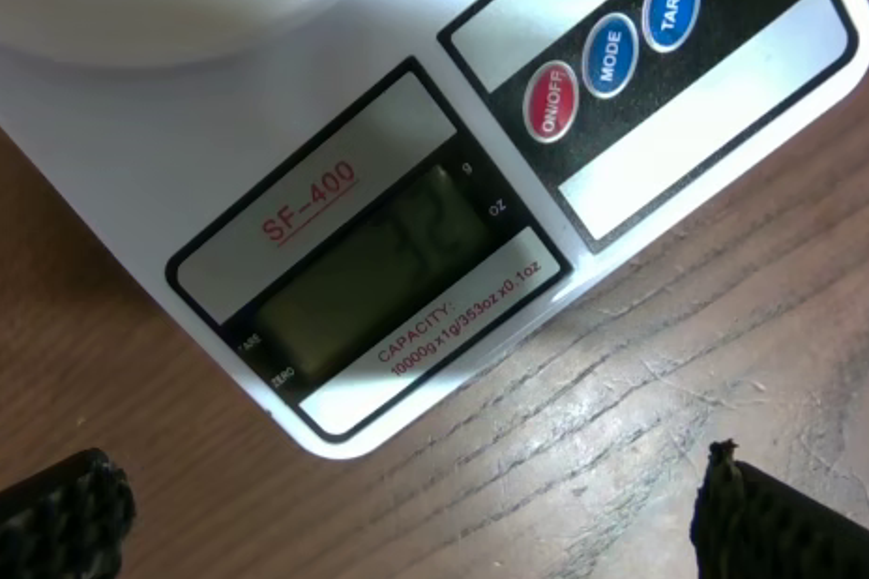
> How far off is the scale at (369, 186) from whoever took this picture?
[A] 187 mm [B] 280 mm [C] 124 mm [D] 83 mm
C
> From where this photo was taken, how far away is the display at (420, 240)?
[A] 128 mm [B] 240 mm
A
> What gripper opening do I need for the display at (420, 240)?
21 mm.
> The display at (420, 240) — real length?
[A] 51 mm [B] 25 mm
A
